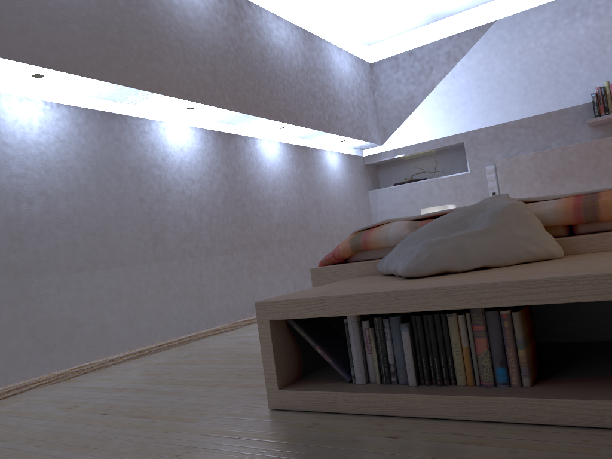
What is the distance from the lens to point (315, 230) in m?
4.39

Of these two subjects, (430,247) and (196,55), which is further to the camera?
(196,55)

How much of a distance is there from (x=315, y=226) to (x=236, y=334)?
1.50 metres

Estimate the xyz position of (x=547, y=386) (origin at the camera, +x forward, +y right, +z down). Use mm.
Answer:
(1180, 538, 349)

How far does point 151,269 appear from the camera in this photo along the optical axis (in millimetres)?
2916

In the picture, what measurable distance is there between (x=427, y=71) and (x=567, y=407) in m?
4.36

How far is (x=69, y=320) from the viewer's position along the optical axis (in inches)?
97.4

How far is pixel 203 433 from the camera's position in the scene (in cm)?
136

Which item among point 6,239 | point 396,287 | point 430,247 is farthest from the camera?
point 6,239

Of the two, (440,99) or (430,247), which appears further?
(440,99)

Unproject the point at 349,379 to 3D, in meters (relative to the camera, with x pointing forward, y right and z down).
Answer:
(1.44, 0.12, 0.41)

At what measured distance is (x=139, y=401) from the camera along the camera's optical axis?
5.93ft

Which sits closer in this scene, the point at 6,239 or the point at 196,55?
the point at 6,239

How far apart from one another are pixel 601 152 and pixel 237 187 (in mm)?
2840

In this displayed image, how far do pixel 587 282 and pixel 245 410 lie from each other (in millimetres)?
961

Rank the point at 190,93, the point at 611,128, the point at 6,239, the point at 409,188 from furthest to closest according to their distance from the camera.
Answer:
the point at 409,188, the point at 611,128, the point at 190,93, the point at 6,239

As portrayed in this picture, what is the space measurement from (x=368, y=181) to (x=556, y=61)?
197 cm

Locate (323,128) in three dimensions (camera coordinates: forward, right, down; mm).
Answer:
(4296, 143, -816)

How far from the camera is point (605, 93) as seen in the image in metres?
4.05

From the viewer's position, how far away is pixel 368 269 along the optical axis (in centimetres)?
202

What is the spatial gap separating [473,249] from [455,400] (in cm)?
50

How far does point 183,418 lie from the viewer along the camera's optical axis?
5.00 ft

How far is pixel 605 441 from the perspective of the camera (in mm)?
986
